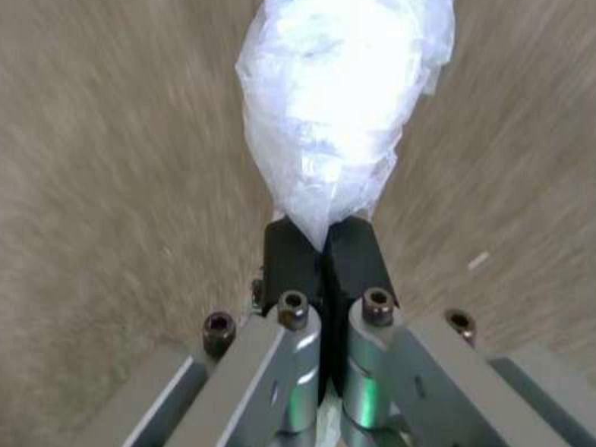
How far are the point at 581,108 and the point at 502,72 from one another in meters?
0.043

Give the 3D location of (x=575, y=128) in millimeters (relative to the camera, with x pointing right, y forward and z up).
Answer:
(156, 213, 40)

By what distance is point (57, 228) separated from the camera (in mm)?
270

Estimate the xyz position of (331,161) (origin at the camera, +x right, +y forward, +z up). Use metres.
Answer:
(0.010, 0.113, 0.014)

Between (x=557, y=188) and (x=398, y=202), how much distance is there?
3.35 inches

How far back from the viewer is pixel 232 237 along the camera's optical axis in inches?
9.54

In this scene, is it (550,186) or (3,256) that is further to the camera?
(3,256)

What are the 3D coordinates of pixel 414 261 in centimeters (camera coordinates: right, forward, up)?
(7.1, 22.9, -1.7)

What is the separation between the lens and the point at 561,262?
20.9 centimetres

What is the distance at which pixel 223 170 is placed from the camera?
0.249 metres

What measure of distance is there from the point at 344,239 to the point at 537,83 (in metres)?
0.176

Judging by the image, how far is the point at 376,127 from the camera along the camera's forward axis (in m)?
0.113

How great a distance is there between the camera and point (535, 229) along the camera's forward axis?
0.701ft

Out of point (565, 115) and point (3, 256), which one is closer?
point (565, 115)

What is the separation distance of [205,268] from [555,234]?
0.208m

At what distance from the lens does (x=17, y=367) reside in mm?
267

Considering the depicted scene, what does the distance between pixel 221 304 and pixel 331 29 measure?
0.167 meters

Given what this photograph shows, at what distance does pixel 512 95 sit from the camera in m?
0.223

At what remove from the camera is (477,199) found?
0.223 meters

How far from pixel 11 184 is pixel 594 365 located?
15.79 inches
